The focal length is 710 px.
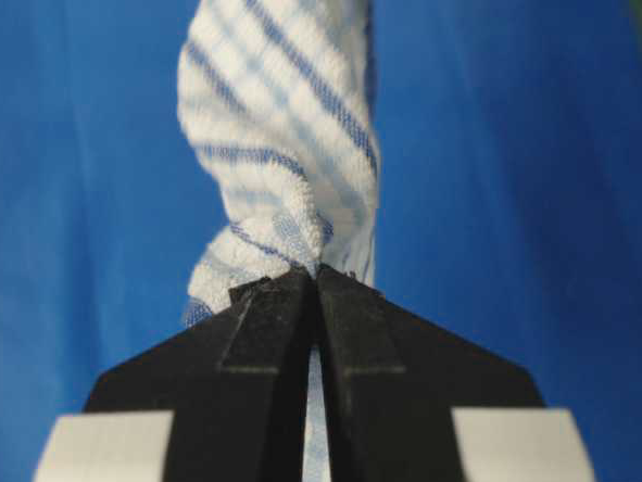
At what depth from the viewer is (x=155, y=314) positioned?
1.462 feet

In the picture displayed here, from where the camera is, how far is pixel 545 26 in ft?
1.75

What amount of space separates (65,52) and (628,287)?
42.1cm

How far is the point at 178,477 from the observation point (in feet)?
0.25

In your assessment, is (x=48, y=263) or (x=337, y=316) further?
(x=48, y=263)

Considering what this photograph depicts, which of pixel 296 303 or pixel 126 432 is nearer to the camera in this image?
pixel 126 432

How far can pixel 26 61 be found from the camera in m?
0.50

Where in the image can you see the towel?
(278,125)

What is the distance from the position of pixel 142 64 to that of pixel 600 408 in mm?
385

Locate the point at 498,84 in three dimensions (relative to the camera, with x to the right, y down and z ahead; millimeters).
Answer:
(129, -114, 516)

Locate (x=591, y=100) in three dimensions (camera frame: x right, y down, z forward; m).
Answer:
(0.196, -0.102, 0.515)

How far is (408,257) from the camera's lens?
0.47m

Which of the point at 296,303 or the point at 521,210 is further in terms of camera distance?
the point at 521,210

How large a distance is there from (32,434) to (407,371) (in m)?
0.39

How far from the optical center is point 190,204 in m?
0.47

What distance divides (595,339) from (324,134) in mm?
366

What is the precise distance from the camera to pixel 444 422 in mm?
80

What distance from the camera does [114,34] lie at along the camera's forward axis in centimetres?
50.9
